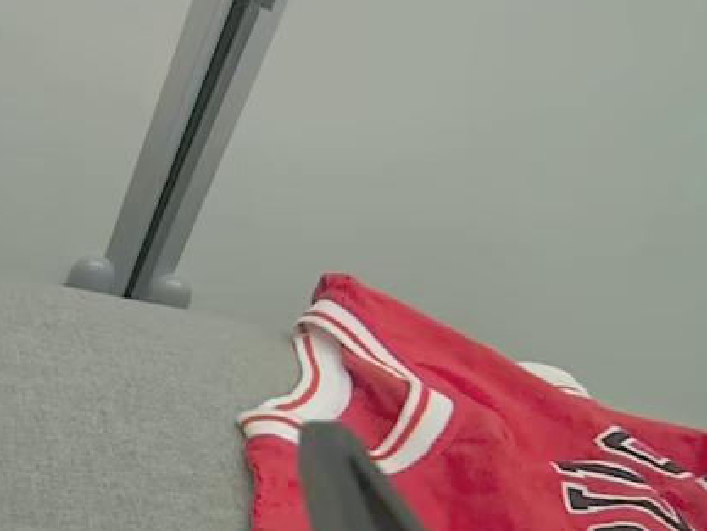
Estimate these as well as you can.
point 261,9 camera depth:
65.3 cm
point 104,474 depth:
23.9 cm
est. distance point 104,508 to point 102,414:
4.9 cm
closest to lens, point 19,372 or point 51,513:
point 51,513
